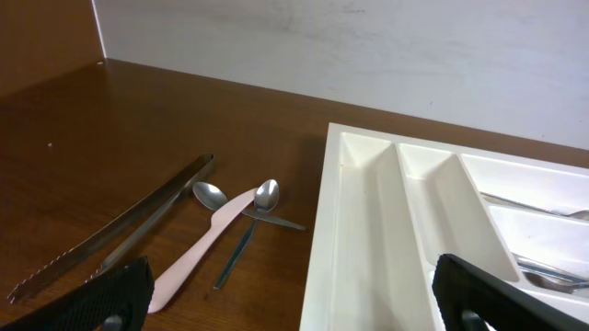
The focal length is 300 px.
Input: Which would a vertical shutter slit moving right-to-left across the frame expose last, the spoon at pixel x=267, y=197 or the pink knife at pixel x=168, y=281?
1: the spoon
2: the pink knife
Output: 2
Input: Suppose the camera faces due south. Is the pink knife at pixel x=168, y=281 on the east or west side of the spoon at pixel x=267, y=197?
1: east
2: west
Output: 1
